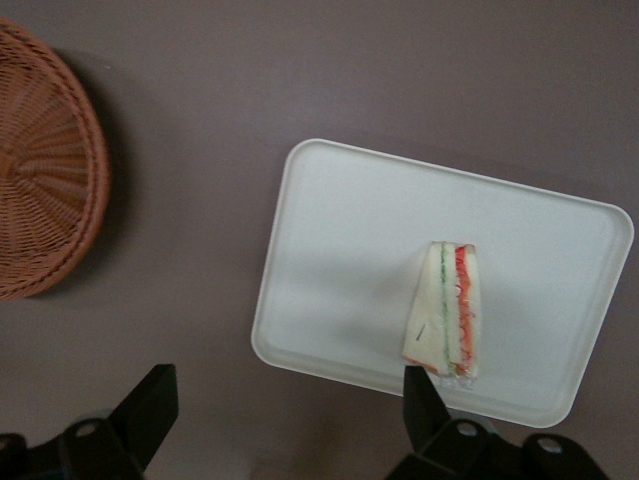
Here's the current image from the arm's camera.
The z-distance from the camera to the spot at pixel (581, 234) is 42cm.
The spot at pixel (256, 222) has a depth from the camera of 44cm.
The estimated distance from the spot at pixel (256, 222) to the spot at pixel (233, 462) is 31cm.
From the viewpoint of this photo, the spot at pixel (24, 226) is 45cm away.
